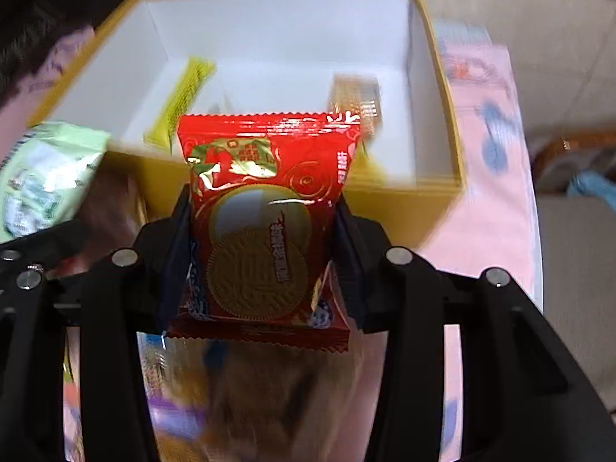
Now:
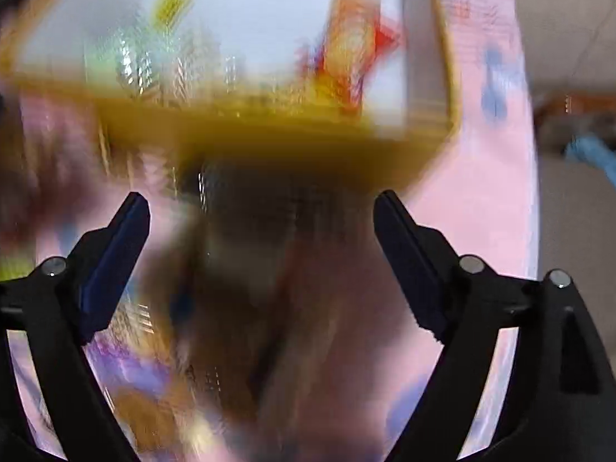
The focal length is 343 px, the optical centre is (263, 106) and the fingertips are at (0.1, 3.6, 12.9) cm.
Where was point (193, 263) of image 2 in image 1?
[227, 312]
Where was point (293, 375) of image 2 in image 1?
[323, 413]
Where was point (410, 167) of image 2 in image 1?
[423, 221]
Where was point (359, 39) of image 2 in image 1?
[370, 109]
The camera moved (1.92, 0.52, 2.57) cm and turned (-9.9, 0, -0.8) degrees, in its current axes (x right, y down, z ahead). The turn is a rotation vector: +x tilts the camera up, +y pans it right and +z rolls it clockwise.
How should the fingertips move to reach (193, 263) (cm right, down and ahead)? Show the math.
Same point in image 1: (227, 312)
Lens distortion: large, but it has little effect on this depth
With the camera's turn undone = (227, 312) rotated by (9.9, 0, 0.8) degrees = (228, 238)
Shift in x = 228 - 193 = 35 px
Pixels from centre = 228 - 263 = -35 px
Depth = (focal length * move right - pixels from centre * move ahead) / shift = (343 * 1.92 - (-35) * 2.57) / 35 = (658.56 - (-89.95)) / 35 = 748.51 / 35 = 21.4 cm
Right of the camera: about -4.8 cm
Down from the camera: about 10.8 cm
From the fingertips = (right, down, depth) - fingertips = (-4.8, 10.8, 21.4) - (0.1, 3.6, 12.9) = (-4.9, 7.2, 8.5) cm
Would the fingertips close on that exact spot? no
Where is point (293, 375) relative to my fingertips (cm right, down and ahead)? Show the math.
Same point in image 1: (323, 413)
Lens distortion: too large to triangulate
Estimated depth: about 16.7 cm
Right of the camera: about 1.9 cm
Down from the camera: about 17.1 cm
From the fingertips = (right, down, depth) - fingertips = (1.9, 17.1, 16.7) - (0.1, 3.6, 12.9) = (1.8, 13.5, 3.8) cm
Would the fingertips close on that exact spot? no
